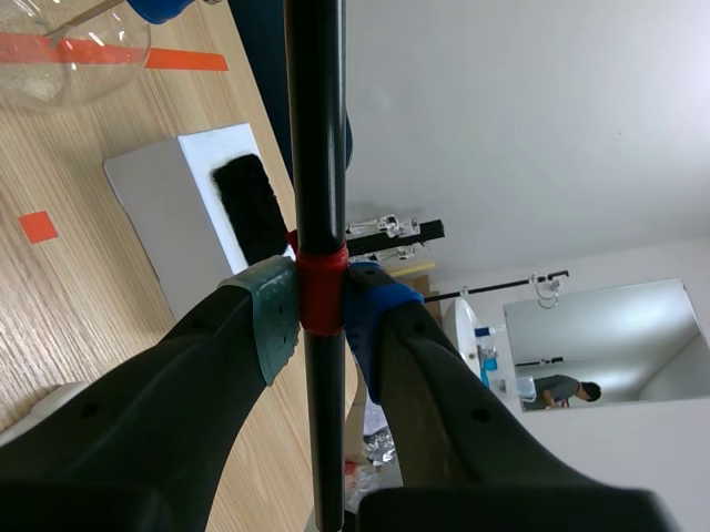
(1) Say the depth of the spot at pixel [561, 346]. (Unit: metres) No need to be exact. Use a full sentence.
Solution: The spot at pixel [561, 346] is at a depth of 2.7 m.
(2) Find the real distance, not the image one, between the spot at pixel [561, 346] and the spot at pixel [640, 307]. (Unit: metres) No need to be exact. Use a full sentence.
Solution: The estimated distance from the spot at pixel [640, 307] to the spot at pixel [561, 346] is 0.5 m.
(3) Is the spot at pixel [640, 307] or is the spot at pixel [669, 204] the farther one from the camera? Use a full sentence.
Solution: In terms of distance to the camera, between the spot at pixel [640, 307] and the spot at pixel [669, 204] the larger belongs to the spot at pixel [640, 307].
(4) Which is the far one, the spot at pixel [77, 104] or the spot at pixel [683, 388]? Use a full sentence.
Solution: Of the spot at pixel [77, 104] and the spot at pixel [683, 388], the one farther from the camera is the spot at pixel [683, 388].
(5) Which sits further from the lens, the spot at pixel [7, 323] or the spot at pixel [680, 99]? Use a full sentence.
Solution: For the spot at pixel [680, 99] versus the spot at pixel [7, 323], the deeper object is the spot at pixel [680, 99].
